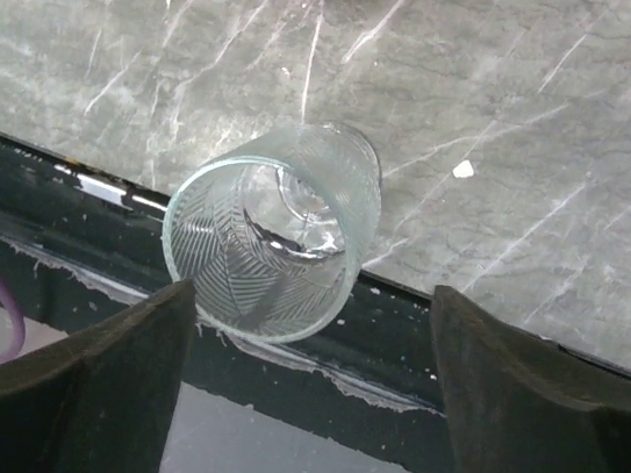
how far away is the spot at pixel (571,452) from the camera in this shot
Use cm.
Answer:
6.3 cm
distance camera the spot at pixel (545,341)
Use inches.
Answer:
11.0 in
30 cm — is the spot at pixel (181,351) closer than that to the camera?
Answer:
yes
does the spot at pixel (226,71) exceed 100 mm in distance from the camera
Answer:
yes
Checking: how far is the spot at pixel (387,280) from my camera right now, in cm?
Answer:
28.7 cm
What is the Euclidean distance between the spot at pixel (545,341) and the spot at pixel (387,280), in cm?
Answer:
9.5 cm
